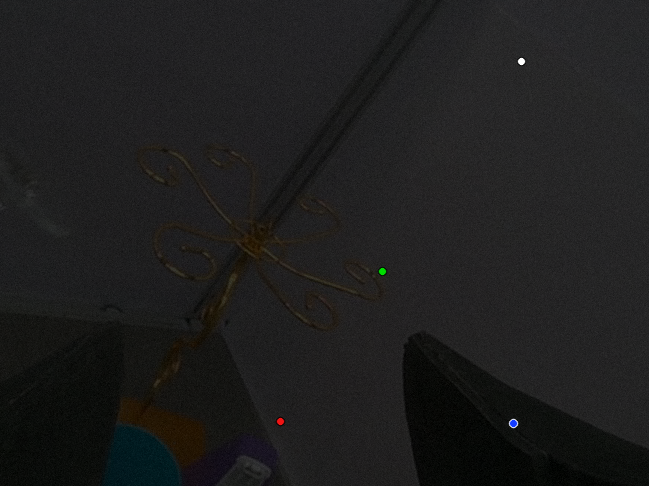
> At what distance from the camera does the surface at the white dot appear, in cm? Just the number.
73.0
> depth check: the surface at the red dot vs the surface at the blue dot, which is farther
surface at the red dot
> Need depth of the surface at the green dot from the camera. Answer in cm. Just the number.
81.2
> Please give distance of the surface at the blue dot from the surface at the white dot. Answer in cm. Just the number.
70.4
